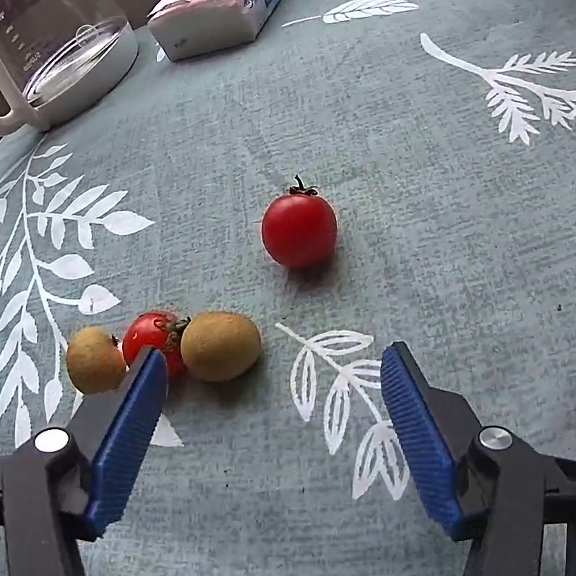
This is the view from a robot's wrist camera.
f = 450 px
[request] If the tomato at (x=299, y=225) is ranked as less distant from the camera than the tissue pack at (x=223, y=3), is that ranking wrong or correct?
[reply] Correct.
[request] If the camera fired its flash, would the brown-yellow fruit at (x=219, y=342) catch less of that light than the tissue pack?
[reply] No.
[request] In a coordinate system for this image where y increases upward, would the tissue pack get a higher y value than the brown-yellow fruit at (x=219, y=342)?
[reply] Yes.
